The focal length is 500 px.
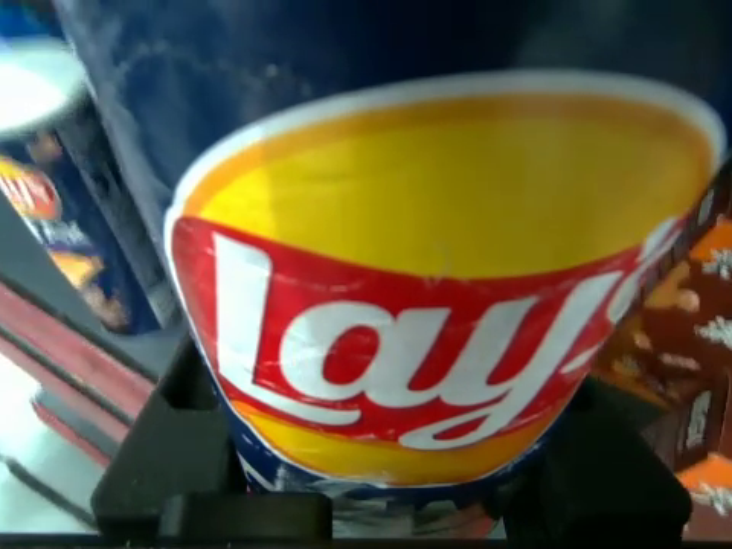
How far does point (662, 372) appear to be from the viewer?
0.34 m

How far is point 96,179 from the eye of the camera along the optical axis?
0.866 feet

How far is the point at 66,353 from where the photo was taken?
1.314 ft

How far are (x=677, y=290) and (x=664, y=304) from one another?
0.046 ft

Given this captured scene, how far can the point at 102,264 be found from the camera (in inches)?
12.28

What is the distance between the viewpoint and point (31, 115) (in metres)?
0.22

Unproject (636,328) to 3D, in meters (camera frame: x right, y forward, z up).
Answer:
(0.167, 0.321, -0.034)

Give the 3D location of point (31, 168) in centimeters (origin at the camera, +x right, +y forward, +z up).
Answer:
(-16.9, 23.8, 5.4)

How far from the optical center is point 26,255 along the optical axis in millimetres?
432

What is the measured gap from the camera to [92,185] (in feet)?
0.87

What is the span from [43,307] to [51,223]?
17.1cm

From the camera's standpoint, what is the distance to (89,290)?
0.33 metres

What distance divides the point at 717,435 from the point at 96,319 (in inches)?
16.01

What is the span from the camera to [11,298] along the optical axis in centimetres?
41.1

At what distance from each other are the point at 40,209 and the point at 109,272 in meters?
0.07

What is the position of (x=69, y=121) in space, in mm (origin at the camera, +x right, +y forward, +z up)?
(-148, 236, 76)

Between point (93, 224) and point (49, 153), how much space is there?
56 millimetres
